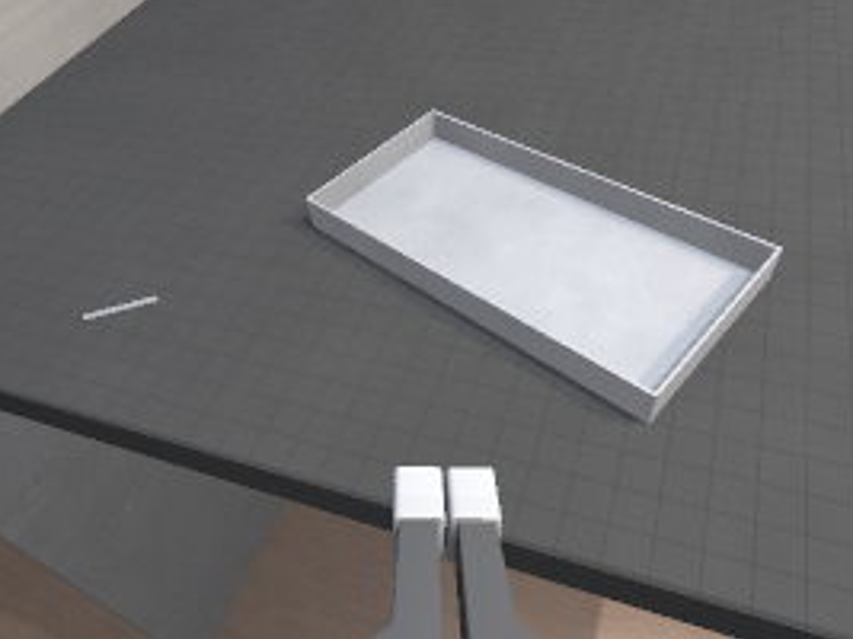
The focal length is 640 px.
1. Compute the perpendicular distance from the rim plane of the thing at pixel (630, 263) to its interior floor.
~1.8 cm.
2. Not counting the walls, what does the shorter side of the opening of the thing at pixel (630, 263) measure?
~10.2 cm.
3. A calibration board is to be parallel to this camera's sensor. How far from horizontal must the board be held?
~42°.
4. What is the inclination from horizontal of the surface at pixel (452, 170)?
~0°.
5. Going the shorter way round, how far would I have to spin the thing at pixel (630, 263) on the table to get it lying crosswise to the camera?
~43°.
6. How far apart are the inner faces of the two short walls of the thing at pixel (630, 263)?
~21.1 cm.
